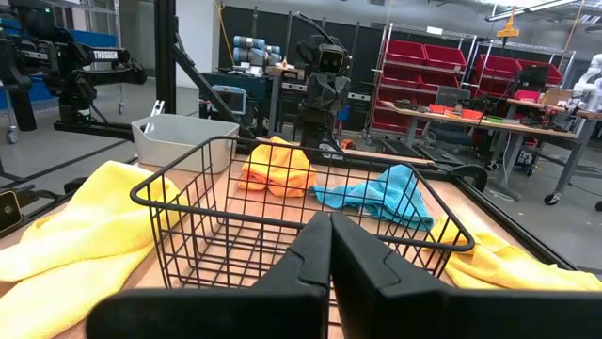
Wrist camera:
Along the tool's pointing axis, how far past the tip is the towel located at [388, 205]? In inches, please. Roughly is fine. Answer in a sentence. The towel located at [388, 205] lies ahead of the gripper tips, along the gripper axis, by 14 inches.
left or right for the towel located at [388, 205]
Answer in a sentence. To center on the towel located at [388, 205], the arm must translate right.
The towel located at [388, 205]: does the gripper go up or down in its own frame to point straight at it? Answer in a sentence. To aim directly at the towel located at [388, 205], the end effector must shift, in its own frame, down.
